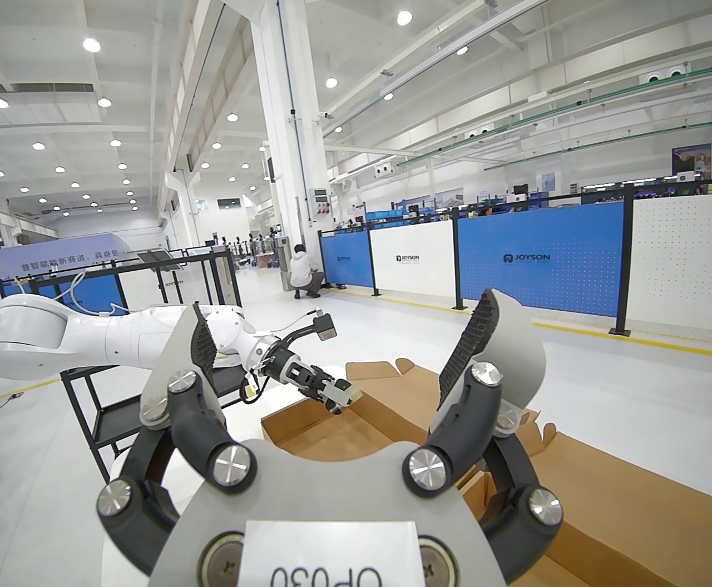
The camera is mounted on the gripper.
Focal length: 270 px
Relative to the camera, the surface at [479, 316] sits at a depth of 0.10m.
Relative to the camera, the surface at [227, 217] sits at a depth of 5.50m.
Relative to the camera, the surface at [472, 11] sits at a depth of 2.97m.
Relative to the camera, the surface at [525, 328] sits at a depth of 0.08m.
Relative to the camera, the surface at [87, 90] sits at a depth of 3.58m.
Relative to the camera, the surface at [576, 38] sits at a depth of 3.31m.
